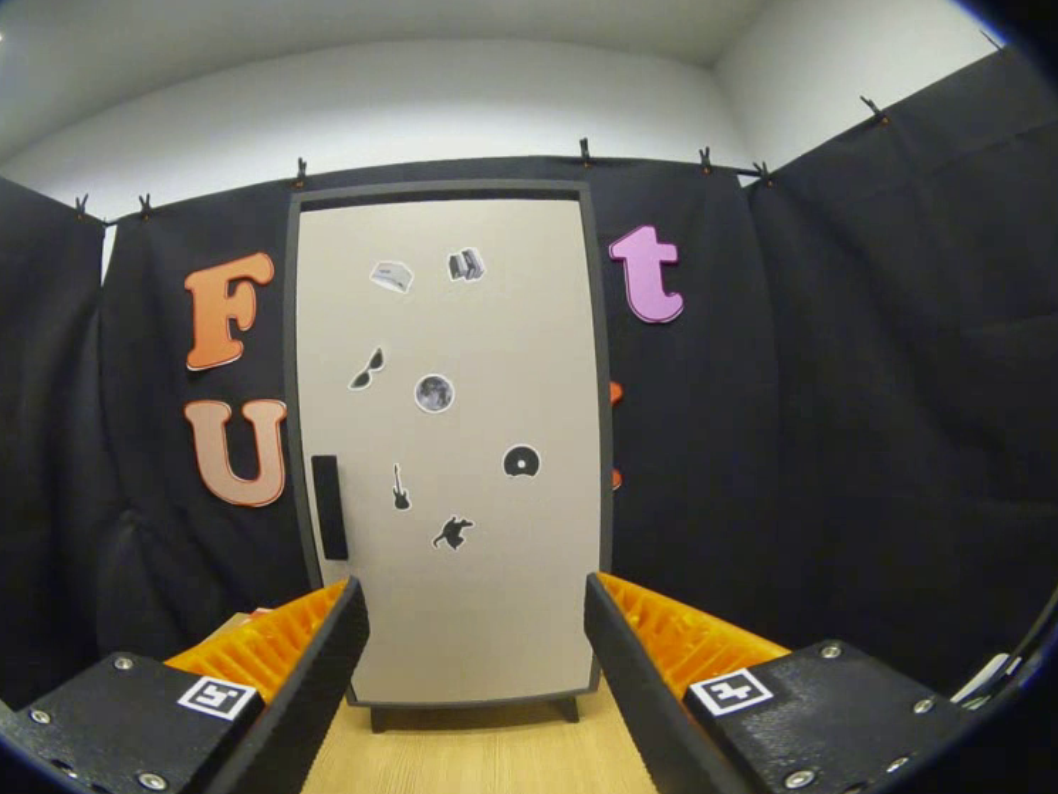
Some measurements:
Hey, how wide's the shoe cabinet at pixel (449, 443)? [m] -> The shoe cabinet at pixel (449, 443) has a width of 0.369 m.
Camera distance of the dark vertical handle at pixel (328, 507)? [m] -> From the viewpoint of this photo, the dark vertical handle at pixel (328, 507) is 0.473 m away.
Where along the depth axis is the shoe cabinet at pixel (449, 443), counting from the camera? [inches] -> Measured from the camera, the shoe cabinet at pixel (449, 443) is 19.7 in away.
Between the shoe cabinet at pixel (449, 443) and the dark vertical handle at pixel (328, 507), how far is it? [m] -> The 3D distance between the dark vertical handle at pixel (328, 507) and the shoe cabinet at pixel (449, 443) comes to 0.155 m.
